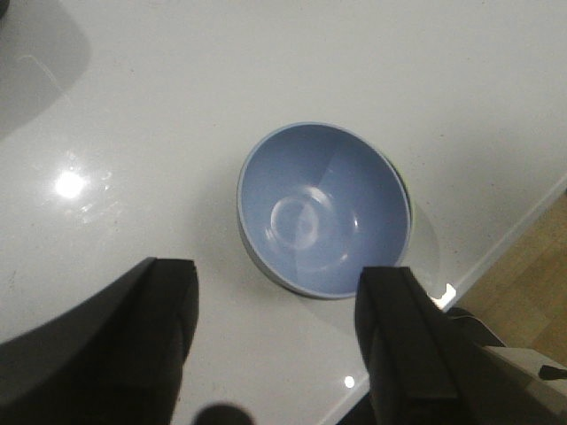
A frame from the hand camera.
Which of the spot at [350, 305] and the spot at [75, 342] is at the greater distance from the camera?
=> spot at [350, 305]
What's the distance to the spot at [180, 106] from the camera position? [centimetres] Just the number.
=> 41.1
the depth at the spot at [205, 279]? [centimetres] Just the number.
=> 36.6
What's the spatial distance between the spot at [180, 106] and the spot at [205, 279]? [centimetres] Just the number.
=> 16.4
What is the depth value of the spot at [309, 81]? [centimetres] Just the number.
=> 42.3
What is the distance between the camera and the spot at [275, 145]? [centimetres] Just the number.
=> 32.7
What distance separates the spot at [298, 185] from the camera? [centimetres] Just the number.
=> 36.4
